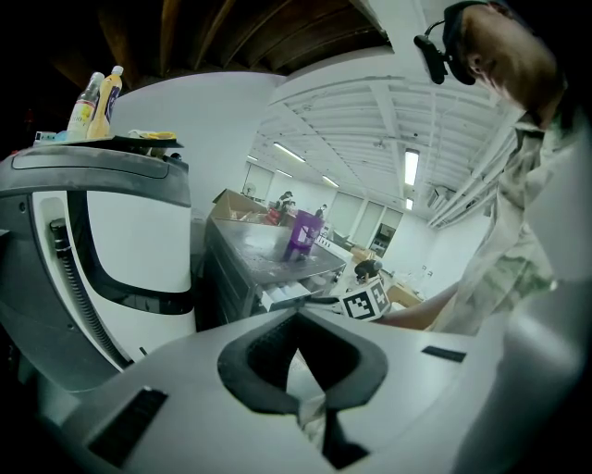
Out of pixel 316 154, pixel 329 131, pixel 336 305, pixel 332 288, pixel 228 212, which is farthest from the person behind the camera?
pixel 316 154

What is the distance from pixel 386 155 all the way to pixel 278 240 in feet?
9.752

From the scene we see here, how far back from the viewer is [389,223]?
474.7cm

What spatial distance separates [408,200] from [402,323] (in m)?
4.587

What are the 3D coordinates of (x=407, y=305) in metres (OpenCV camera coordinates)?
(2.189, 1.296, 2.151)

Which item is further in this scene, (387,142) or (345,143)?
(345,143)

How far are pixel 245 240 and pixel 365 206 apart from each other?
5686 millimetres

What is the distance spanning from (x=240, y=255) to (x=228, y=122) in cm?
156.8

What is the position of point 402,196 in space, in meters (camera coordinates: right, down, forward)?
(3.235, -1.281, 3.516)

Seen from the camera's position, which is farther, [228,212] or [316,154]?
[316,154]

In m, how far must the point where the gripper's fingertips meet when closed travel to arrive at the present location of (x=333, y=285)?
0.669

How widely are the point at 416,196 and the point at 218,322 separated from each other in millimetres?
4895

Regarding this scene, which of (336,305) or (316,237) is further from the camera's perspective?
(316,237)

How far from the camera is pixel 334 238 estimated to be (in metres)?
5.619

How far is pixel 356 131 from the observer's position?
2.058 m

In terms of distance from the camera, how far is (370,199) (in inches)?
201.65

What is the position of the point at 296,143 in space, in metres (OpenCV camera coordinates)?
(0.021, -2.814, 3.656)

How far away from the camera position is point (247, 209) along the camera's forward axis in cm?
130.7

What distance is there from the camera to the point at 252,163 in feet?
17.852

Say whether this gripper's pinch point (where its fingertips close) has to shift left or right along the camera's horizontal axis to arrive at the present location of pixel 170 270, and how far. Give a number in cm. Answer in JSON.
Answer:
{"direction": "left", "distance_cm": 34.8}

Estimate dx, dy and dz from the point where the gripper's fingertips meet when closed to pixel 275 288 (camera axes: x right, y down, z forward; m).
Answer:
(-0.067, 0.088, 0.273)

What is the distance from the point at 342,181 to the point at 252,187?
3707 mm

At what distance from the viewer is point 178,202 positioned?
0.275 metres

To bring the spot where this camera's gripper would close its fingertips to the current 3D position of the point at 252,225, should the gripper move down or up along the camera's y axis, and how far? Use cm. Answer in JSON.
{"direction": "up", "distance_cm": 13.4}

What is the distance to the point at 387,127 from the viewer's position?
1.379 m

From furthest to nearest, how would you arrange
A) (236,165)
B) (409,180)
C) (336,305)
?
1. (409,180)
2. (236,165)
3. (336,305)

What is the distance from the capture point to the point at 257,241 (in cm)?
60.6
